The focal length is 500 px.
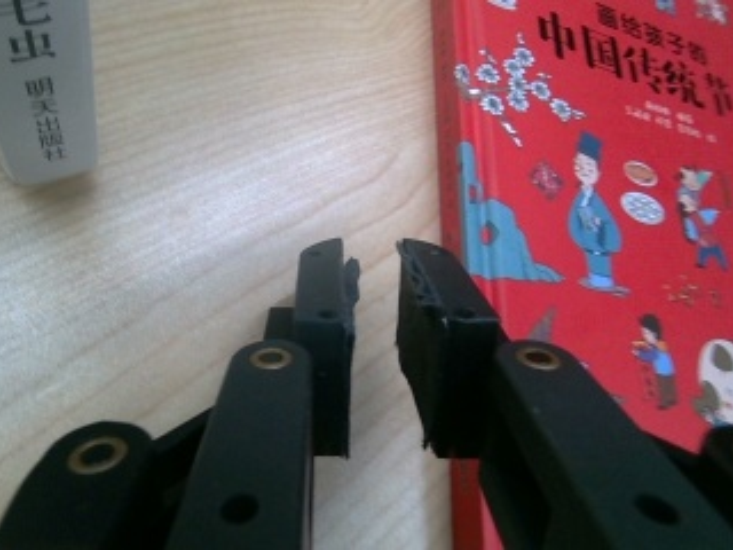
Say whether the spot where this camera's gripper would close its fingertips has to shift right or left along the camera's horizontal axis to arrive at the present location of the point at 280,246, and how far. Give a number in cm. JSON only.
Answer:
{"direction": "left", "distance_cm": 2.0}

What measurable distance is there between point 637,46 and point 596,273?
0.095 metres

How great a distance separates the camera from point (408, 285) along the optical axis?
8.9cm

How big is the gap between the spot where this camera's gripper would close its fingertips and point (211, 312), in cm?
3.5

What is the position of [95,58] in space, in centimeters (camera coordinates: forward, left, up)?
(10.8, 6.2, 5.0)

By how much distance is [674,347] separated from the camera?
0.148m

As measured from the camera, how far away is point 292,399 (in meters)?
0.062

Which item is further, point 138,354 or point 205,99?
point 205,99

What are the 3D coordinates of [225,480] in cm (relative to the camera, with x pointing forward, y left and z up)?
(5.0, 1.5, -2.1)

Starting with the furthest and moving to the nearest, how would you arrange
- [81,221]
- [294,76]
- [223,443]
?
[294,76] > [81,221] > [223,443]

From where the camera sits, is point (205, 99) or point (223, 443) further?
point (205, 99)

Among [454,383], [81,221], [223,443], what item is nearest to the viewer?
[223,443]

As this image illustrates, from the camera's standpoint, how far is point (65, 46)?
0.065 meters

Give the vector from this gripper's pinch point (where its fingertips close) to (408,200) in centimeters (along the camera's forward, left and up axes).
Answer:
(2.3, -1.1, 2.2)

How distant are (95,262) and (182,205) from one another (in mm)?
22

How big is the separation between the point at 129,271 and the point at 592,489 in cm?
8.9

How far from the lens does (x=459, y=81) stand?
0.462 ft

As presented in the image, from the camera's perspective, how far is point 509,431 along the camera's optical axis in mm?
70

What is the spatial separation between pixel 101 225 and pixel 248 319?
3.7 centimetres

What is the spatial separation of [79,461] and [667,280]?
0.519ft

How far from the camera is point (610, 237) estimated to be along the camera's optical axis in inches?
5.84

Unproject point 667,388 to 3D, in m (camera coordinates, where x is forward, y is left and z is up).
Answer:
(0.142, -0.081, -0.031)

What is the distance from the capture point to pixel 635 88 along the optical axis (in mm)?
174

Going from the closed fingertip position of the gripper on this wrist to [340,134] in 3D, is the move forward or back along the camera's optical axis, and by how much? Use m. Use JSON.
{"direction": "forward", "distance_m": 0.019}

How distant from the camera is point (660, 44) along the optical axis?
0.189 m

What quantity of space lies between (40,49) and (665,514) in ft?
0.298

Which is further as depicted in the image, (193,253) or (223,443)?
(193,253)
